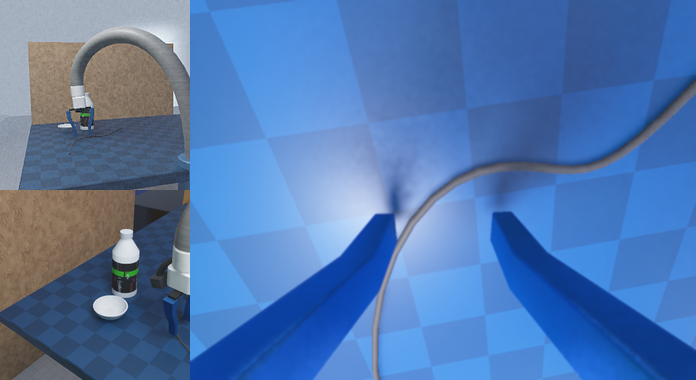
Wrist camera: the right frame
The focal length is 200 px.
Q: Can you see whether the point at (491, 174) or the point at (351, 34) is farther from the camera?
A: the point at (491, 174)
Q: Can you see whether the point at (357, 324) or the point at (673, 328) is farther from the camera?
A: the point at (673, 328)
Q: Can you see whether the point at (231, 293) or the point at (357, 18) is farther from the camera?
A: the point at (231, 293)
Q: please estimate depth for the point at (200, 243)
A: 10.6 centimetres
Q: Compute the norm of the vector from the point at (351, 34) to the point at (673, 328).
A: 30.5 centimetres
